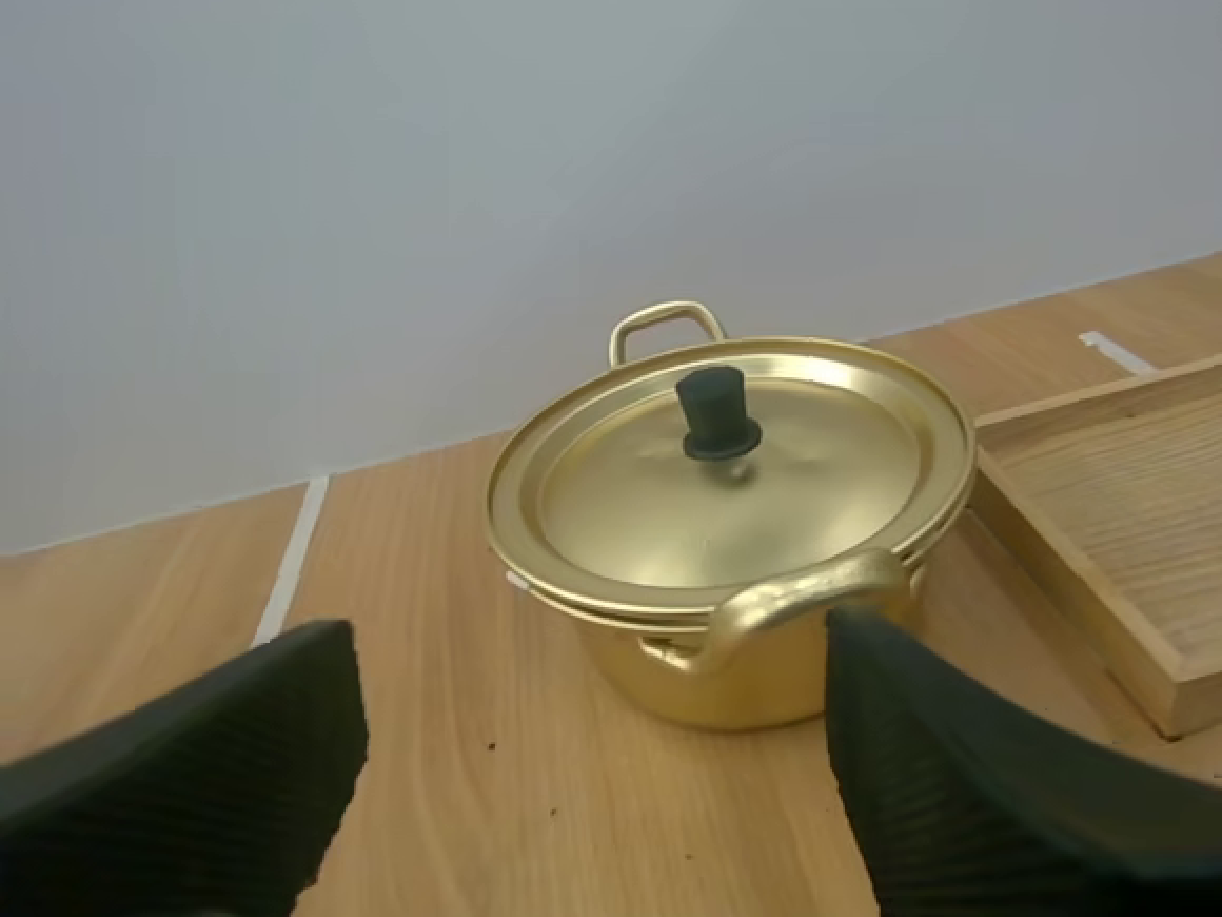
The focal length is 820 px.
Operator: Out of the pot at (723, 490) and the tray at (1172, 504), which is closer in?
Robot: the pot
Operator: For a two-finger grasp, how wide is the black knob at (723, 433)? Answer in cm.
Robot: 2.1 centimetres
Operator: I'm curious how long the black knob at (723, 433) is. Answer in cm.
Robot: 3.1 centimetres
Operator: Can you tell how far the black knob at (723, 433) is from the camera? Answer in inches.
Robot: 11.0 inches
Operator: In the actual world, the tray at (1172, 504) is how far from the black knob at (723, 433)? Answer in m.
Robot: 0.186 metres
